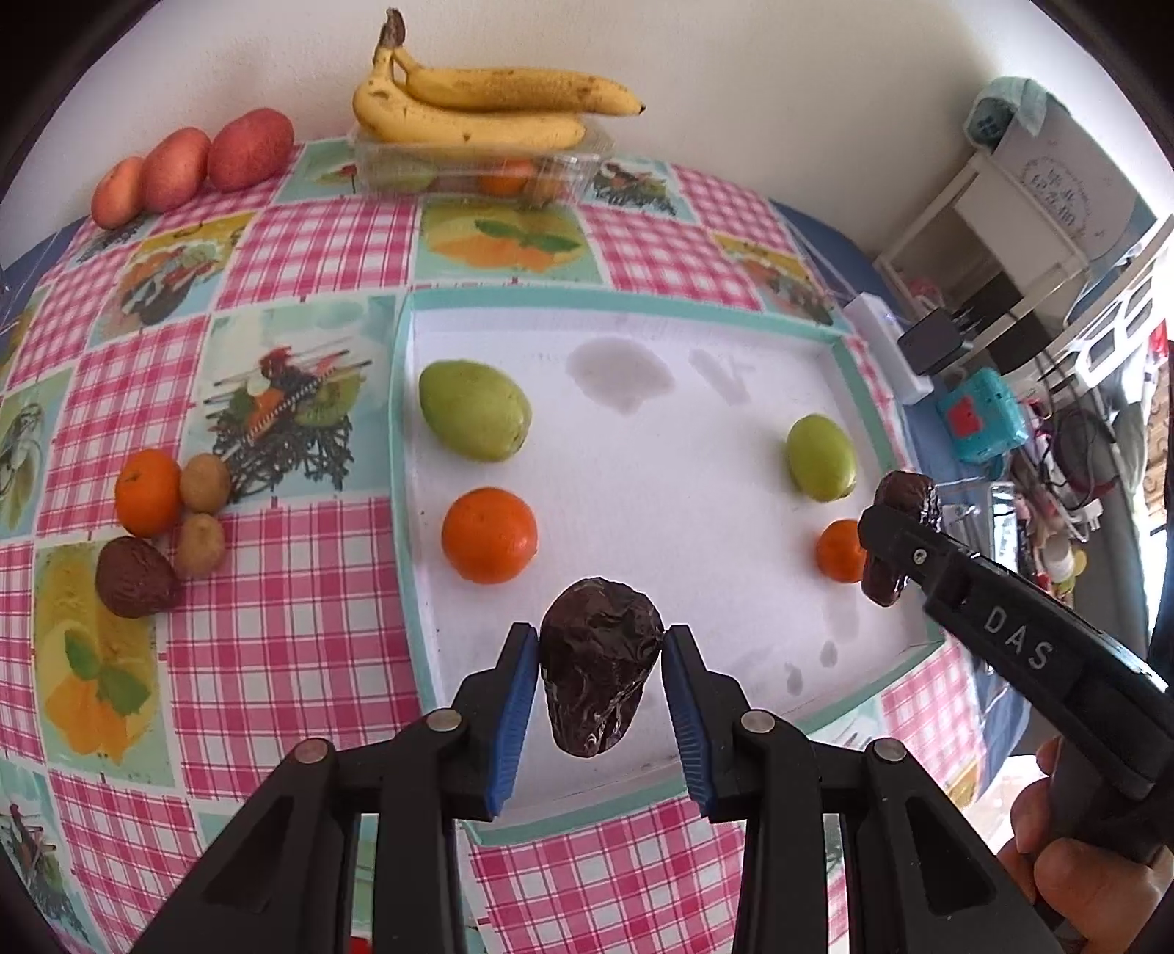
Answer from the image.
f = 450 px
<question>Which border of the frame, left or right, lies furthest from the small tan round fruit seen at (x=210, y=485)?</question>
<answer>right</answer>
<question>Which of the small tan round fruit seen at (x=210, y=485) or the dark wrinkled fruit seen at (x=601, y=641) would a wiper moving upward from the image's bottom border reach sooner?</question>
<answer>the dark wrinkled fruit</answer>
<question>Does nudging the small tan round fruit seen at (x=210, y=485) on its left side, as the camera sees it, move it closer or farther, relative to the dark wrinkled fruit seen at (x=601, y=641)?</question>
<answer>closer</answer>
